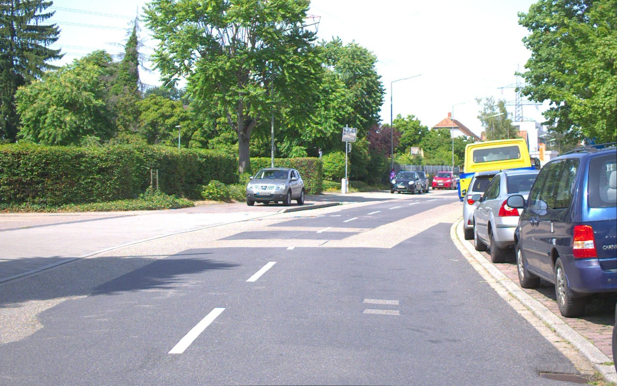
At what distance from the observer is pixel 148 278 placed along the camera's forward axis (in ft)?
48.2

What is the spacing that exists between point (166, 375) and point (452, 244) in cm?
1381

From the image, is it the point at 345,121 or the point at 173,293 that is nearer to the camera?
the point at 173,293

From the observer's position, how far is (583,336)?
33.2ft

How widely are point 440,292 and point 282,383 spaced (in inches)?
233

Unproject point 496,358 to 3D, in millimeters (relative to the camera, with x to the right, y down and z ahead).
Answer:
(1549, 1369, 8972)

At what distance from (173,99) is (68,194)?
130 ft

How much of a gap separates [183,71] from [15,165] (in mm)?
18269

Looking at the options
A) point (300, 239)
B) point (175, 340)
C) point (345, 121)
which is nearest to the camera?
point (175, 340)

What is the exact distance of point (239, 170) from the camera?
55.2 m

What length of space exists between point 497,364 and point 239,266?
7817 millimetres

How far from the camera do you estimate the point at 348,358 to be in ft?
28.5

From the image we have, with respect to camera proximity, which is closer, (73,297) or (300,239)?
(73,297)

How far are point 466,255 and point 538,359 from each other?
9672 mm

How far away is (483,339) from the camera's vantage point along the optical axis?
9.90 metres

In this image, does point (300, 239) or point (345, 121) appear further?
point (345, 121)

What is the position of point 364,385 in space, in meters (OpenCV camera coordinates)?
(0.41, 1.35, 7.63)

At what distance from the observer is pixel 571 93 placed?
145 ft

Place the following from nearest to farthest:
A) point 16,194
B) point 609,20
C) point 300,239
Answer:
point 300,239, point 16,194, point 609,20

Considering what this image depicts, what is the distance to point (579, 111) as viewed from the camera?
4485 centimetres

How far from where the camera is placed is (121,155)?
4098 centimetres

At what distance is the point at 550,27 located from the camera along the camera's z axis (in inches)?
2063

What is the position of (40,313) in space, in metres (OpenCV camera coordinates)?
(-2.77, 1.29, 11.51)
